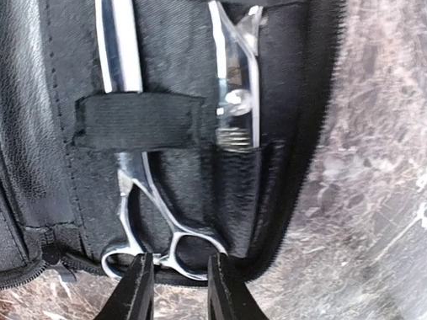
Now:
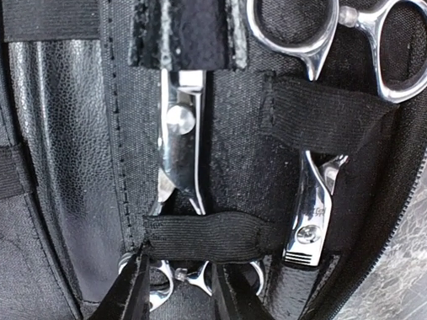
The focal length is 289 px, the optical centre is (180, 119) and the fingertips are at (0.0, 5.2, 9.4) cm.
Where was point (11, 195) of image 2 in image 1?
out of view
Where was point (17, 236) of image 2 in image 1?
out of view
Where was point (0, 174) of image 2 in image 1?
out of view
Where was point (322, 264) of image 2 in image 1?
[263, 148]
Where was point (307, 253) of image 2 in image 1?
[243, 129]
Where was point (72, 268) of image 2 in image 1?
[11, 181]
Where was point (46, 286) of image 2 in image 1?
out of view
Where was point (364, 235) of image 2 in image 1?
[302, 112]
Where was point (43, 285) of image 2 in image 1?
out of view
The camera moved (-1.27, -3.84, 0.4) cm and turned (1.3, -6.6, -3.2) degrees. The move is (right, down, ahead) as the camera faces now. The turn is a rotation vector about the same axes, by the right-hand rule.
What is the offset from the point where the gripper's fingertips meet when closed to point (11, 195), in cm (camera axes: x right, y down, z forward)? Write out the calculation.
Same point in image 1: out of view, so can't triangulate
Depth by eye: about 8.6 cm
Right of the camera: about -5.8 cm
Down from the camera: about 2.6 cm
From the fingertips = (right, down, depth) - fingertips = (-5.8, 2.6, 8.6) - (0.0, 5.2, 9.4) = (-5.8, -2.6, -0.8) cm
Between the fingers? no
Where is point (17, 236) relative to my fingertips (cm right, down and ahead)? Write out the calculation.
Same point in image 1: out of view, so can't triangulate
Depth by eye: about 9.4 cm
Right of the camera: about -6.3 cm
Down from the camera: about 4.5 cm
From the fingertips = (right, down, depth) - fingertips = (-6.3, 4.5, 9.4) - (0.0, 5.2, 9.4) = (-6.3, -0.7, 0.0) cm
Between the fingers? no
